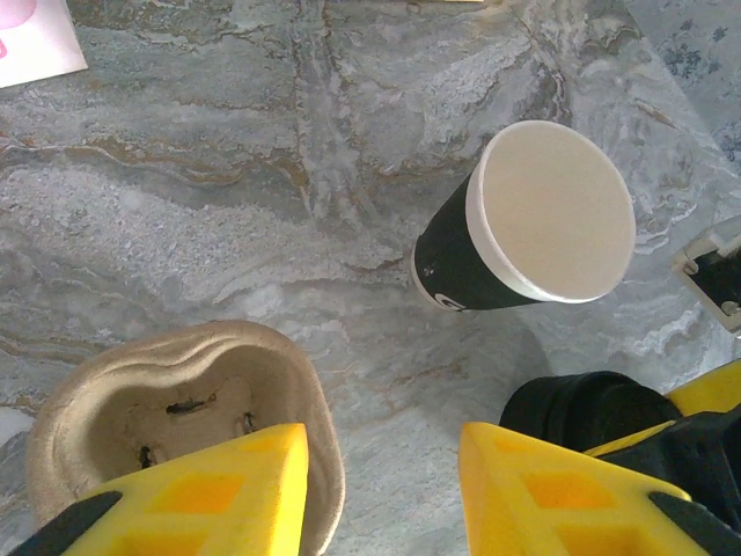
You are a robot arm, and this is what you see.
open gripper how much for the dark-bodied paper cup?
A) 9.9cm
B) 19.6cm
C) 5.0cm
A

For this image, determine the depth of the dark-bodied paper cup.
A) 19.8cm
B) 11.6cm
A

